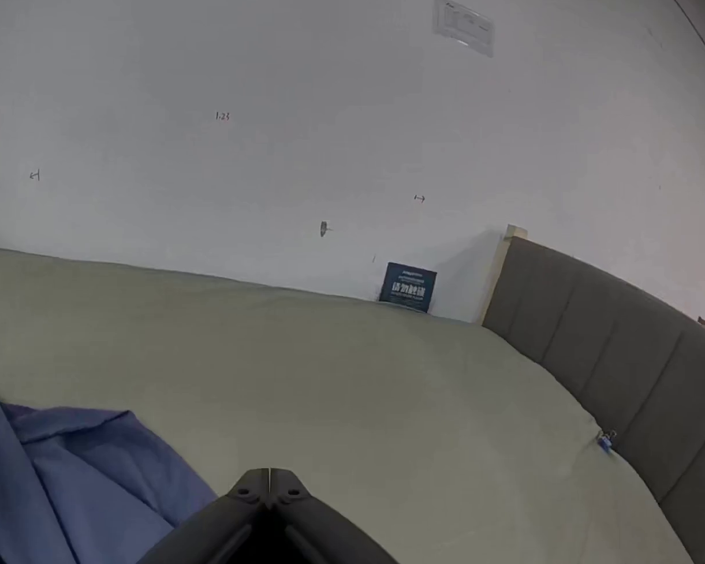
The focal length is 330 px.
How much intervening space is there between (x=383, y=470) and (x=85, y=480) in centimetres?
32.3

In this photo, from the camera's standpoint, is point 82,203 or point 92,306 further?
point 82,203

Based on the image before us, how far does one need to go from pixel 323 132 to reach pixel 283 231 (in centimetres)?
31.2

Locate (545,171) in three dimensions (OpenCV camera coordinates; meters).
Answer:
(0.726, -0.415, 1.066)

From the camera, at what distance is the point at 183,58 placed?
724 millimetres

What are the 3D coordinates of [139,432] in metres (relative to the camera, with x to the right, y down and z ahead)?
(-0.214, 0.153, 0.259)

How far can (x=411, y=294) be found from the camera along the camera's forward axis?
108.6 cm

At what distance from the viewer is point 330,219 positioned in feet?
3.163

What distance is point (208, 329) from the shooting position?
1.842 ft

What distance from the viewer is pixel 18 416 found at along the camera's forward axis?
0.662 feet

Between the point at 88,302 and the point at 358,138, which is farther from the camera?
the point at 358,138

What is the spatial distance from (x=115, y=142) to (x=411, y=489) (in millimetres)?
1092

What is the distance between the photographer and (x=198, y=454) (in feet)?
0.944

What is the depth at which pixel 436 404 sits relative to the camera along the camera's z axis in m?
0.514

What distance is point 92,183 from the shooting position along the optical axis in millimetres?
757

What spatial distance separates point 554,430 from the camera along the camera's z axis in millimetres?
486

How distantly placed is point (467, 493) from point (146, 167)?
1.051m

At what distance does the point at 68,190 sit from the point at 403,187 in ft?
3.436

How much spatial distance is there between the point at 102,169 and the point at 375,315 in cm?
91.8

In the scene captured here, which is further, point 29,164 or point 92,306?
point 29,164

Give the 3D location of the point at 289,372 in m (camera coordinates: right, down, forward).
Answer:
(-0.097, 0.143, 0.498)
